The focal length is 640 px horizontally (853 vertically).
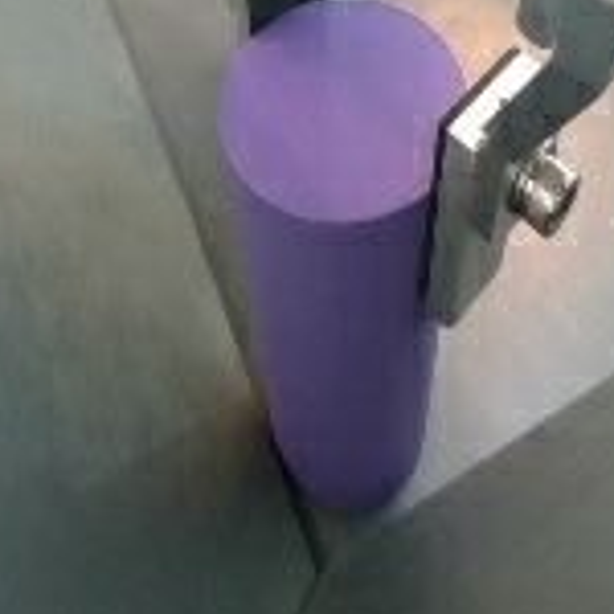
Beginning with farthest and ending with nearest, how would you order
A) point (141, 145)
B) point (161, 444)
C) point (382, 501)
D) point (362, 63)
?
point (141, 145) → point (382, 501) → point (161, 444) → point (362, 63)

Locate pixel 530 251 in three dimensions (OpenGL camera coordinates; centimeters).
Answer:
(8.2, 1.5, -23.2)

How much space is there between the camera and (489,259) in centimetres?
13.0

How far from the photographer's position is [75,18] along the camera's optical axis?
268 mm

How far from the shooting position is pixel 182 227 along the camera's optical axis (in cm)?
23.0

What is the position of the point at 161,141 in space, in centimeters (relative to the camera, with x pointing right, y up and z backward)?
(-6.1, 5.2, -27.2)

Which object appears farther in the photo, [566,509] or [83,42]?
[83,42]

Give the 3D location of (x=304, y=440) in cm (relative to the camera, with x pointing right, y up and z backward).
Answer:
(0.0, -2.7, -17.3)

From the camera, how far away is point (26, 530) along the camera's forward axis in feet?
0.428

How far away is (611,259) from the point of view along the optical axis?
22.7cm

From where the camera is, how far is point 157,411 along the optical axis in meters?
0.172

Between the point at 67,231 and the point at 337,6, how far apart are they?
0.313ft

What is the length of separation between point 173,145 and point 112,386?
123 mm

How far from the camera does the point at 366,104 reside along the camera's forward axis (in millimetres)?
128

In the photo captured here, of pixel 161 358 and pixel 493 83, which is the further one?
pixel 161 358

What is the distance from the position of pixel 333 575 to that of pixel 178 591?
0.162 feet

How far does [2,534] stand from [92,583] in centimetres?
1.9

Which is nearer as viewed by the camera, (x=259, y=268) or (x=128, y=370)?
(x=259, y=268)

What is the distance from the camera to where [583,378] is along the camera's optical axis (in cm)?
20.7

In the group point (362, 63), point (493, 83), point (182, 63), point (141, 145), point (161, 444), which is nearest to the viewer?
point (493, 83)

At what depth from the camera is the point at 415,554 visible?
16.5 cm

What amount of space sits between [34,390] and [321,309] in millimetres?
70

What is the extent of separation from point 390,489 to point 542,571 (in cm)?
5.8
